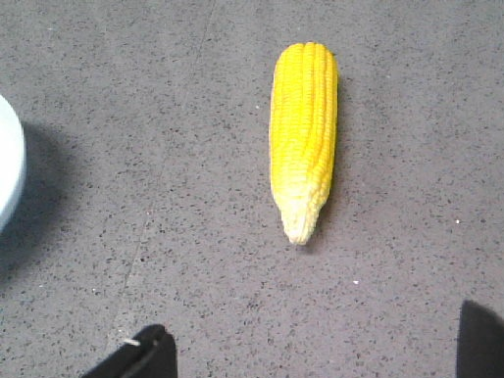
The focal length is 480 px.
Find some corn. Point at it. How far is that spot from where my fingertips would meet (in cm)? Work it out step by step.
Where the fingertips would meet: at (323, 356), depth ≈ 11.7 cm
Corn: at (304, 105), depth ≈ 34.5 cm
Forward = object depth − fingertip depth = 34.5 − 11.7 = 22.8 cm
Right of the fingertips ≈ -0.7 cm
Down from the fingertips ≈ -11.6 cm
Distance = √(forward² + right² + down²) = √(22.8² + (-0.7)² + (-11.6)²) = 25.6 cm
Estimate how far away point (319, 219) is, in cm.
34.2
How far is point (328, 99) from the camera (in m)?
0.359
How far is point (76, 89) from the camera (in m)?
0.426
